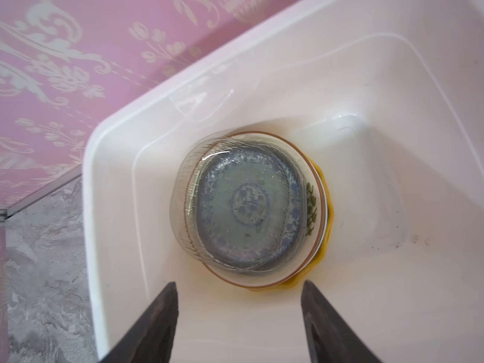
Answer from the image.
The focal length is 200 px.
Need the left-right offset of the plates at (244, 207) wrt the fingertips. Use cm. Answer: Right by 1.1 cm.
Give the two-axis move, ignoring depth, that centers the gripper on the plastic bin at (260, 79). Use cm. Answer: Right by 2.3 cm, up by 7.8 cm.
What is the projected distance from the fingertips to the plastic bin at (260, 79) along the approach direction (cm)? Answer: 14.6 cm.
